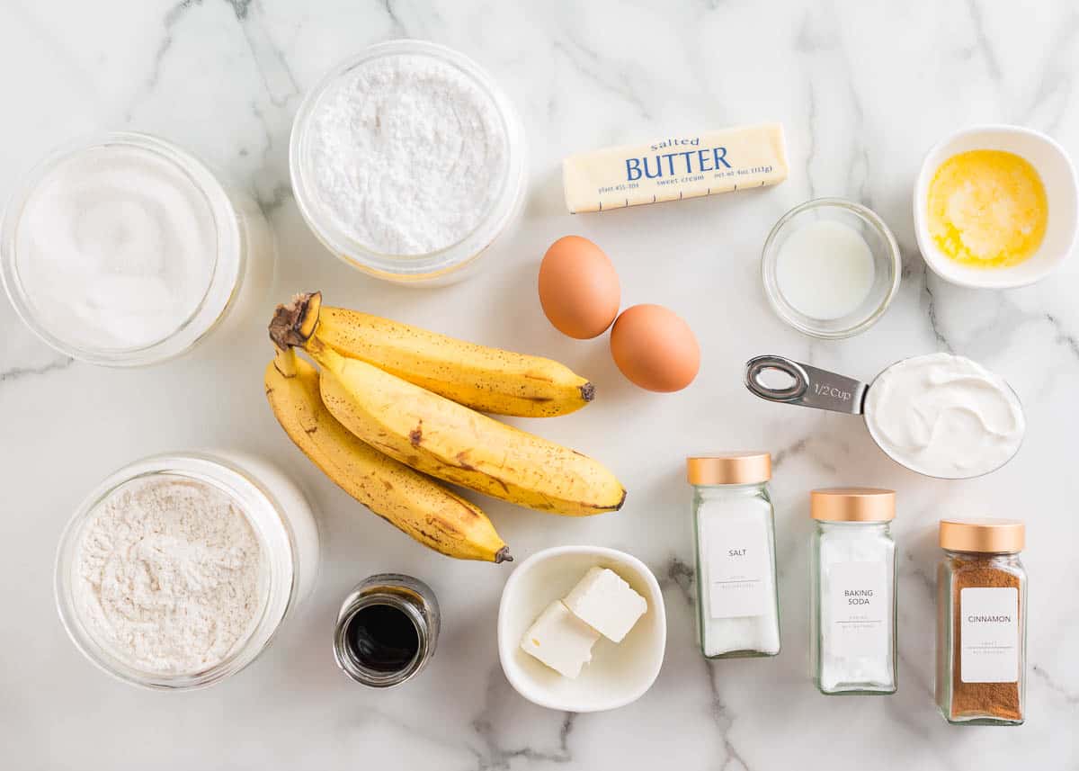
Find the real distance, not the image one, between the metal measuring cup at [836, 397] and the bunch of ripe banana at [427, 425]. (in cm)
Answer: 22.0 centimetres
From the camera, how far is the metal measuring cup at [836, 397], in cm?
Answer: 60.0 centimetres
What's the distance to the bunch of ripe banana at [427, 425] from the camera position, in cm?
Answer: 55.5 centimetres
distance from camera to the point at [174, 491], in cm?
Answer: 56.6 centimetres
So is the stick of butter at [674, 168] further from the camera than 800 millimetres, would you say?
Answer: no
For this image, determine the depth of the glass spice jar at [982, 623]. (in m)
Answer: 0.586 metres
